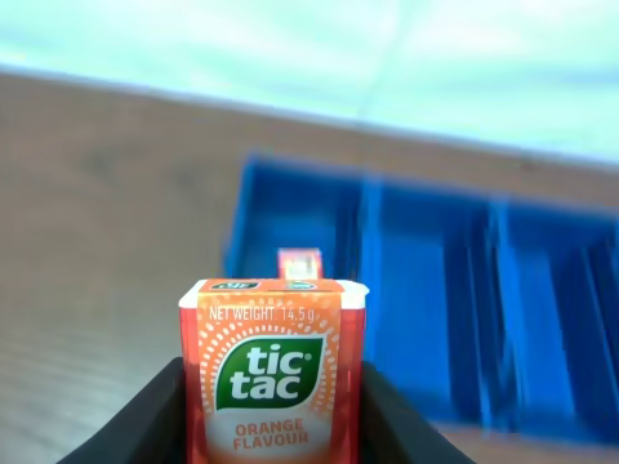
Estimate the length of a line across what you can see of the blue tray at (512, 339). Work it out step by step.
Real size ≈ 17.0 cm
Edge pixels: (437, 420), (475, 196)
Apparent size = √((475 − 437)² + (420 − 196)²) = 227 px
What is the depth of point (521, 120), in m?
0.40
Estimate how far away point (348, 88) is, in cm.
39.7
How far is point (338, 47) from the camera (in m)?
0.36
